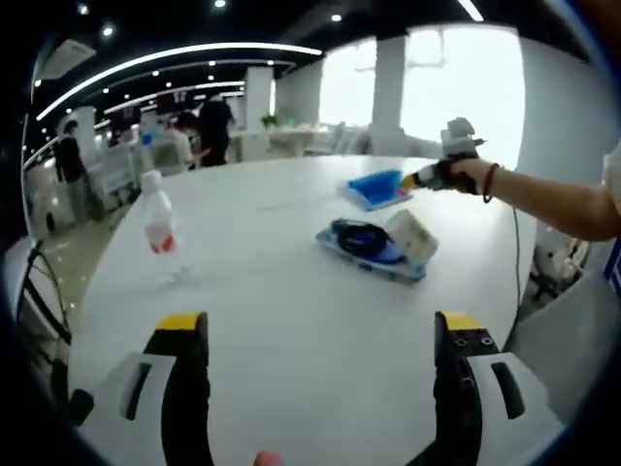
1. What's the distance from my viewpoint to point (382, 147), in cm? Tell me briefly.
The z-distance from the camera to point (382, 147) is 149.5 centimeters.
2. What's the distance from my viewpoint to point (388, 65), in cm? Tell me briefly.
The z-distance from the camera to point (388, 65) is 227.9 centimeters.
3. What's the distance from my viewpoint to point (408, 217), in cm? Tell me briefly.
The z-distance from the camera to point (408, 217) is 30.5 centimeters.
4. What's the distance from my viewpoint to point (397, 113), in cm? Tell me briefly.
The z-distance from the camera to point (397, 113) is 250.5 centimeters.
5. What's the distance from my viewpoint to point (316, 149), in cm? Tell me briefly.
The z-distance from the camera to point (316, 149) is 268.7 centimeters.
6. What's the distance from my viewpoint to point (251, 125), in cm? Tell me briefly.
The z-distance from the camera to point (251, 125) is 477.9 centimeters.
